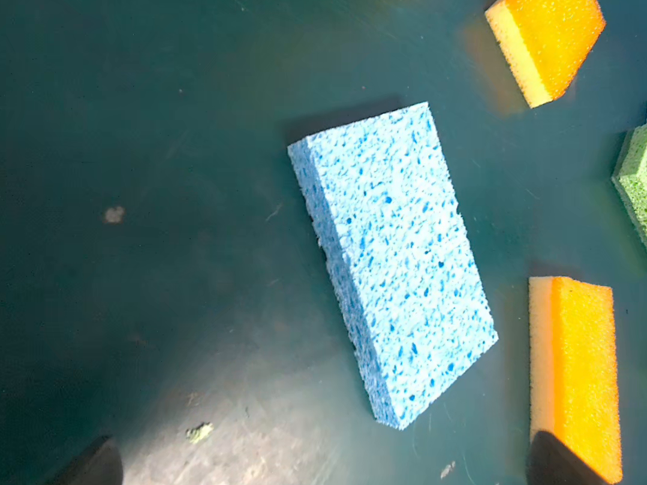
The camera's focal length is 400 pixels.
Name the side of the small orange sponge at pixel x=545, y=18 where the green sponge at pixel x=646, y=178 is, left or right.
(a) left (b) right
b

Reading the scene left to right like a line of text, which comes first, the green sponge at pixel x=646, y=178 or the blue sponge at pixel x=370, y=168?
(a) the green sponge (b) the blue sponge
b

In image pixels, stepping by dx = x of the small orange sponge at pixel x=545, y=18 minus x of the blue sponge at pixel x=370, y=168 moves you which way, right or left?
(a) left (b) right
b

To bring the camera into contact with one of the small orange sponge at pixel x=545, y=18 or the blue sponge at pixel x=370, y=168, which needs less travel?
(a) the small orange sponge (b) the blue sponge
b

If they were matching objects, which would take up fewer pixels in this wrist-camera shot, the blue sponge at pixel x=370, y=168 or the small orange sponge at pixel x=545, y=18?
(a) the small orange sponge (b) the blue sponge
a

